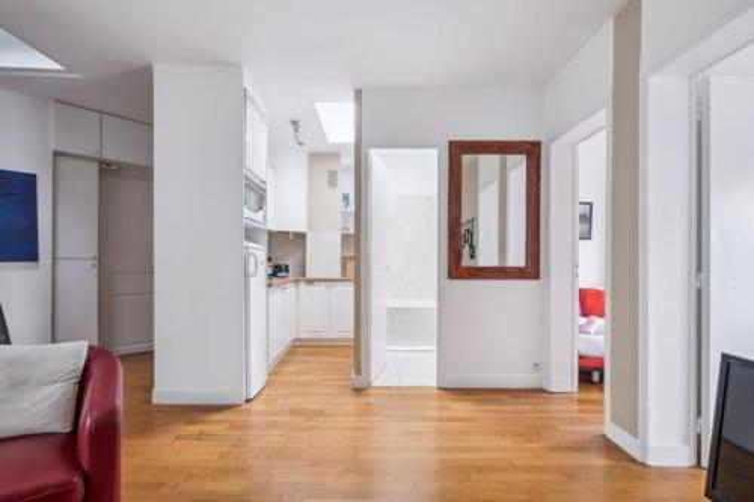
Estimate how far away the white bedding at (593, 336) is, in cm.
403.5
